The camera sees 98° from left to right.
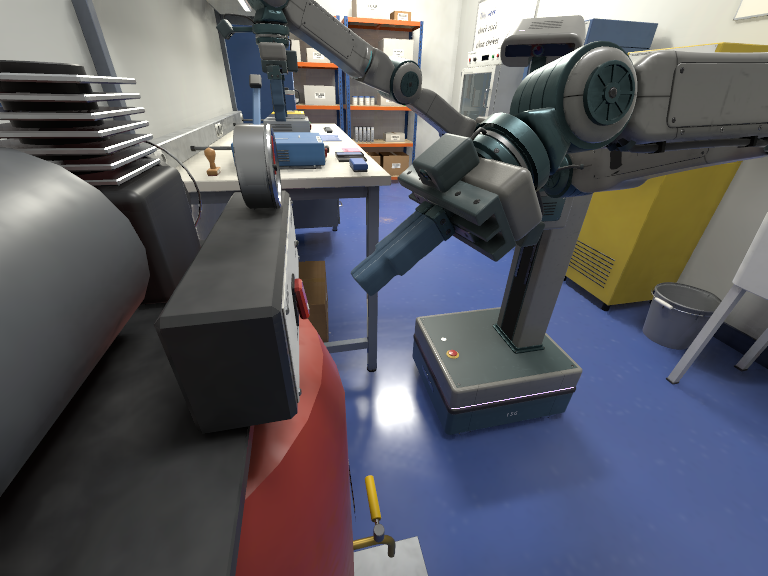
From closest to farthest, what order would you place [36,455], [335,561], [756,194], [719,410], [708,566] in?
[36,455]
[335,561]
[708,566]
[719,410]
[756,194]

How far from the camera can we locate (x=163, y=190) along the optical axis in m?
0.319

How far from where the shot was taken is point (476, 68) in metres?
2.723

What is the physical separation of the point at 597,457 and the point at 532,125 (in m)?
1.372

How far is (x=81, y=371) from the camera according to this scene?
0.608ft

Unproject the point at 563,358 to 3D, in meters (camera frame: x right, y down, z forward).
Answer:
(0.679, 0.267, 1.256)

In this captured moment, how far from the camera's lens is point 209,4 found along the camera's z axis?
6.261ft

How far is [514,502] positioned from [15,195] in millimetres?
1297

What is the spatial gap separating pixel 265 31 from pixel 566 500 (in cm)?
148.6

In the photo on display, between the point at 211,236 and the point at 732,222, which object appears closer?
the point at 211,236

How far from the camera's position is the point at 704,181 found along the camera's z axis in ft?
5.375

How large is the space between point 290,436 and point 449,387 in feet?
3.131

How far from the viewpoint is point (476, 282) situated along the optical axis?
89.58 inches

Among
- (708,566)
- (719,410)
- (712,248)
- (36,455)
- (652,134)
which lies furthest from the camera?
(712,248)

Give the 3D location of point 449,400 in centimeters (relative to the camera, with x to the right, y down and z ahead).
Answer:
(22.7, 39.0, 115.1)

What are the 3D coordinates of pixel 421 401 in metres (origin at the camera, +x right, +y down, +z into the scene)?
(0.157, 0.476, 1.392)

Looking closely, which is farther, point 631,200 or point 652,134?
point 631,200

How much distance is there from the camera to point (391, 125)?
4.658 m

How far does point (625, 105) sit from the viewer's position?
236mm

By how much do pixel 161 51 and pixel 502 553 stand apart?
6.645ft

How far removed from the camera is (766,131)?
0.950 ft

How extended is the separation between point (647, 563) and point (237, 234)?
1.350m

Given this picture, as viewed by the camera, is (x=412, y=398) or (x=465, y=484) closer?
(x=465, y=484)
